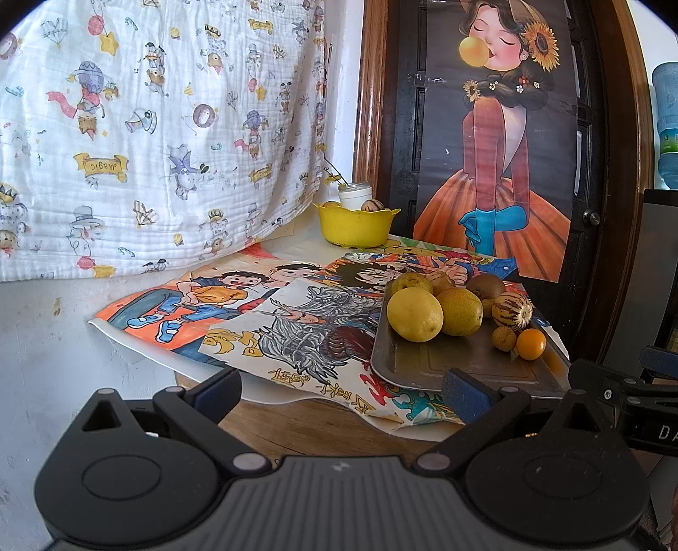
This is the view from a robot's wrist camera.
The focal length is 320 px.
From where this photo was taken, how far away is the point at [601, 191]?

80.7 centimeters

Give a pixel on any cartoon posters, and its distance along the optical axis in centimeters. It may not be in the frame, in which case answer not visible.

[236, 310], 34.6 centimeters

Point to the grey rectangular metal tray, then give the depth in centimeters. It may not be in the frame, in which case answer not visible.

[423, 368], 26.3 centimeters

